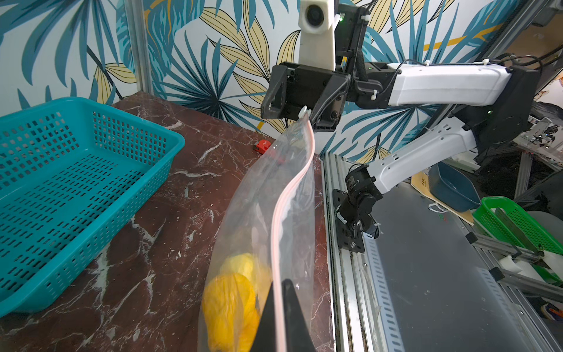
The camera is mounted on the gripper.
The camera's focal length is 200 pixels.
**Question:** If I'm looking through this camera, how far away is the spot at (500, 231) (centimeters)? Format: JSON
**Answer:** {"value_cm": 92.0}

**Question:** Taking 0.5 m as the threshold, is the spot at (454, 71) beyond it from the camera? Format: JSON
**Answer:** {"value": false}

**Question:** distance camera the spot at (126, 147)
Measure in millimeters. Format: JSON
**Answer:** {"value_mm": 462}

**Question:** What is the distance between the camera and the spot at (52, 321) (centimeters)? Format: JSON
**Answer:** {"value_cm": 26.3}

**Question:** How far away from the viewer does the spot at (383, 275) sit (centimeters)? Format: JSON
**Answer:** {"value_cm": 47.8}

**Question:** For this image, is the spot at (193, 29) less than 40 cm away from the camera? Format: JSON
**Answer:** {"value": false}

